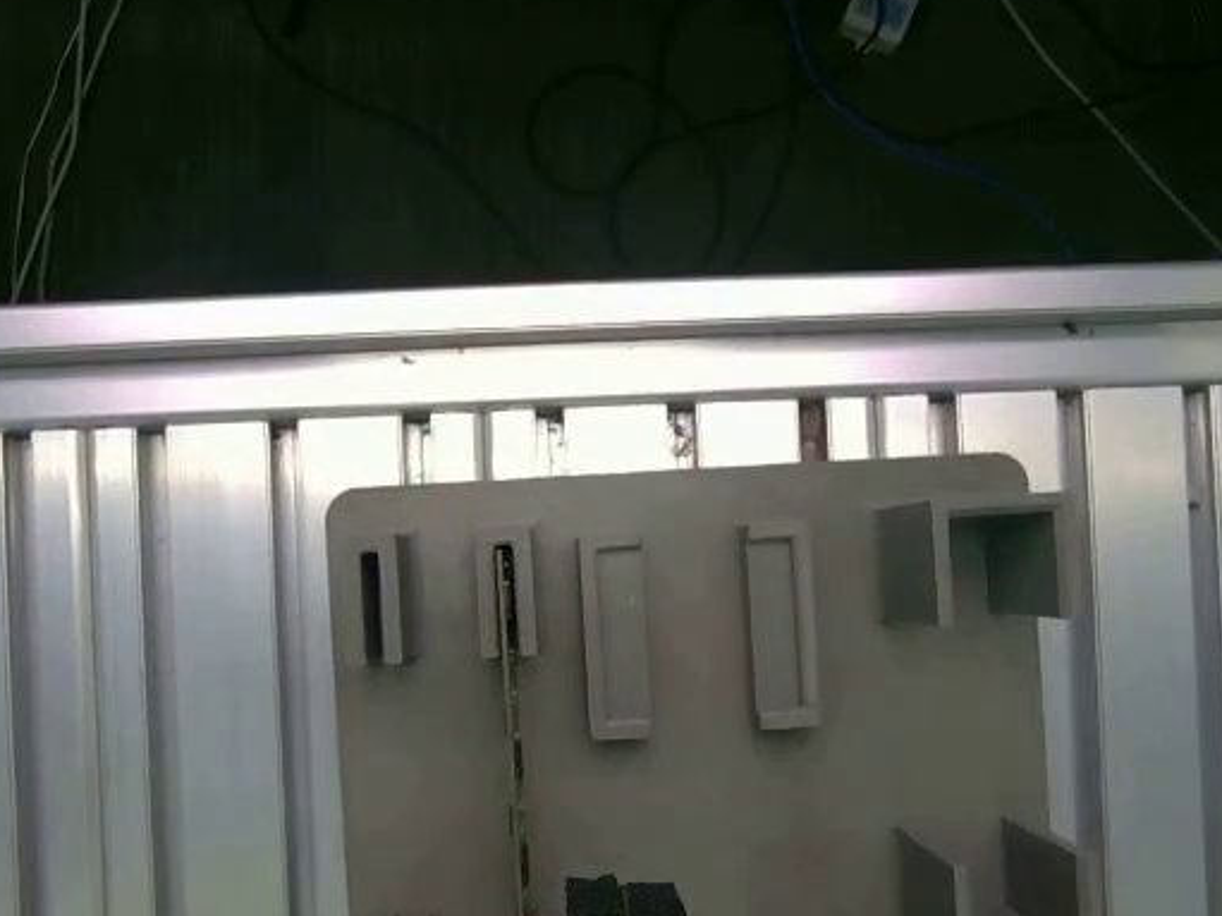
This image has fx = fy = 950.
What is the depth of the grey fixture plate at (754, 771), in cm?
27.9
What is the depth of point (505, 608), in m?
0.253
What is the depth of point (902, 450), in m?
0.285
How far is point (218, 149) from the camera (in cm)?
110.4
